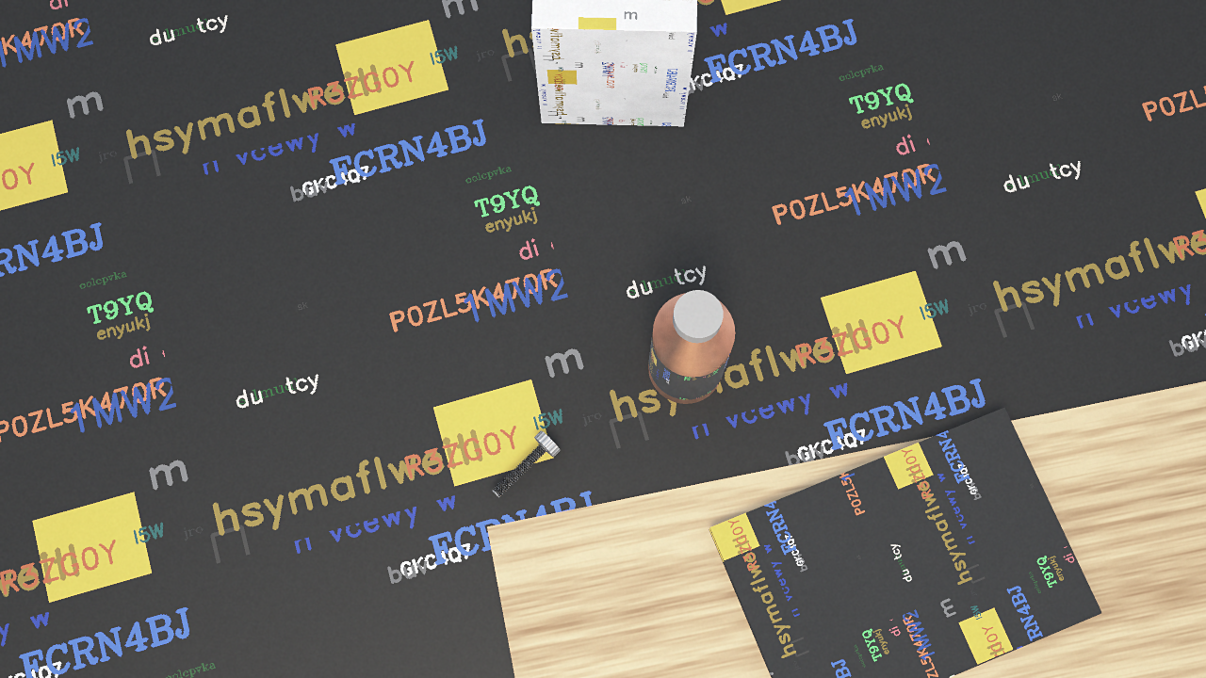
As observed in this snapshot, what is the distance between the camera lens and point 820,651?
1.02 metres

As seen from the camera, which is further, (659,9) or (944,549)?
(944,549)

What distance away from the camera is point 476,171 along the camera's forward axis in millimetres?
1109

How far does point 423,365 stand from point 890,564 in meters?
0.35

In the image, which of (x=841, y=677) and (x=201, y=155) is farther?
(x=201, y=155)

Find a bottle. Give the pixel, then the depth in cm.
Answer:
[690,347], 94.7 cm

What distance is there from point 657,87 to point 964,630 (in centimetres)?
41.9

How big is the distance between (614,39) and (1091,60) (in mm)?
384

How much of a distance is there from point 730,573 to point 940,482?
15.6cm

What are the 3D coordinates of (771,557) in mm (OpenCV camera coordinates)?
(113, 147, 1032)

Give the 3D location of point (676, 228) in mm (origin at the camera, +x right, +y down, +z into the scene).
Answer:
(52, -79, 1099)

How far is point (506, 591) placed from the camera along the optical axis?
3.404ft

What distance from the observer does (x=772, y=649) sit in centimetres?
101.8

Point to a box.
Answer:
(613, 60)

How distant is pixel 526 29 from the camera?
113.4cm

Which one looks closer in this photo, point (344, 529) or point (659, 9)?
point (659, 9)

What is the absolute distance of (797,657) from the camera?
1017 mm

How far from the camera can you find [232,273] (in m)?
1.09

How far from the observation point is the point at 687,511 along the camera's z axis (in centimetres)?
105.0
